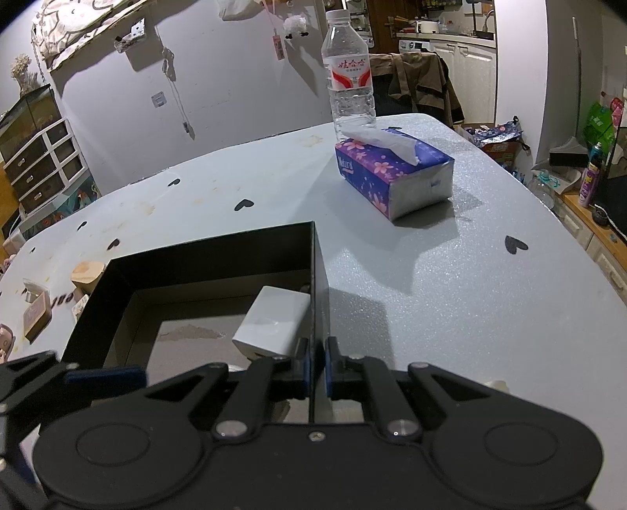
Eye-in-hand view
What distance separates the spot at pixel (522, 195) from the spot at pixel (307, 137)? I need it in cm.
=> 37.9 centimetres
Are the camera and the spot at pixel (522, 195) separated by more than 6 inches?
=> yes
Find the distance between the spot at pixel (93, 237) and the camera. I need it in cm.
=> 42.5 centimetres
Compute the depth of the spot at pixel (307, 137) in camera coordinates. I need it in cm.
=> 50.2 centimetres
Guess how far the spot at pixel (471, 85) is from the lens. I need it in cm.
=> 147.6 centimetres
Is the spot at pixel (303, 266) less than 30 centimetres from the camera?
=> yes
